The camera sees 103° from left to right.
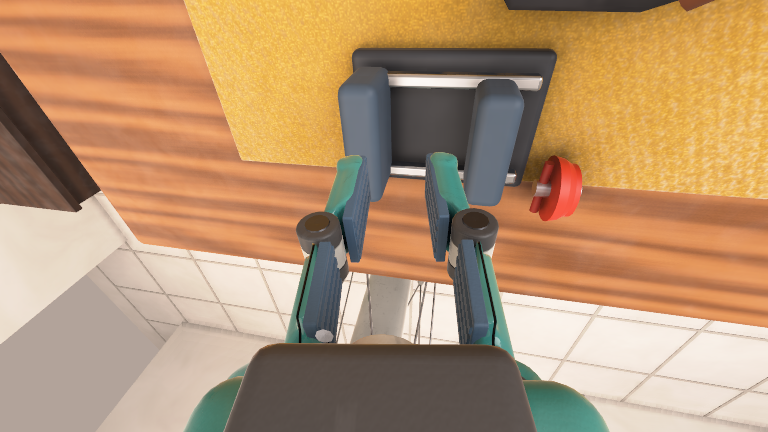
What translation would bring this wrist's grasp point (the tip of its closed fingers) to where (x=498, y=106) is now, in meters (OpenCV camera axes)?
(0.069, -0.062, 0.064)

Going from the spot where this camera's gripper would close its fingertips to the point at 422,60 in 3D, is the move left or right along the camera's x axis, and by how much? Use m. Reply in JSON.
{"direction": "right", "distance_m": 0.025}

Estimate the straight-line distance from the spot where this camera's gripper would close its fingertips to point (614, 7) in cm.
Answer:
17.7

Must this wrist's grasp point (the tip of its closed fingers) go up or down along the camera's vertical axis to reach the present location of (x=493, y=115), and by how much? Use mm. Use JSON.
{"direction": "up", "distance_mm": 57}

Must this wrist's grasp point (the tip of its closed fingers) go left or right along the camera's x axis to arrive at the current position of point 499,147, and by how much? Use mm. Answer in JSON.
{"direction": "right", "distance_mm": 75}

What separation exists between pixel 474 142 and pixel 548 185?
100mm

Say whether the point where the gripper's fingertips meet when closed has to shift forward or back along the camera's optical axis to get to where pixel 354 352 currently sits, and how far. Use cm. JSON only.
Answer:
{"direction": "back", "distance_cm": 10.0}

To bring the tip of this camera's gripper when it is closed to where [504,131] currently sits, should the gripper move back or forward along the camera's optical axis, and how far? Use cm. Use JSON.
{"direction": "forward", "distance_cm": 7.3}

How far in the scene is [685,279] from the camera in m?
0.35

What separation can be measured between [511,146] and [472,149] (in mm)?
26

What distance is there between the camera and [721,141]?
0.25 m

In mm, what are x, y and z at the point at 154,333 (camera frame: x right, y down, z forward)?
(-2070, 1060, 2783)

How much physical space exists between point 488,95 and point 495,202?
0.274ft

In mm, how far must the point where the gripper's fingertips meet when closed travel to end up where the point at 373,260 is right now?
308

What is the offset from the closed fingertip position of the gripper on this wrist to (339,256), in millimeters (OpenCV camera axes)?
(-21, 24, -27)

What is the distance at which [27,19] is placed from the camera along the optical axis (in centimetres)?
31.1

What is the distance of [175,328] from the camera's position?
103.14 inches

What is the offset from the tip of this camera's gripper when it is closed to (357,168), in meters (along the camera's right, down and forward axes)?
(-0.017, -0.011, -0.005)

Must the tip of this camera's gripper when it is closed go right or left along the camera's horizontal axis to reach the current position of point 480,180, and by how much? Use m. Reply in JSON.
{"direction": "right", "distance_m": 0.068}

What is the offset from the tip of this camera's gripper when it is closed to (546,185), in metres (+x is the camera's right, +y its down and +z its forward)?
(0.139, -0.018, 0.138)
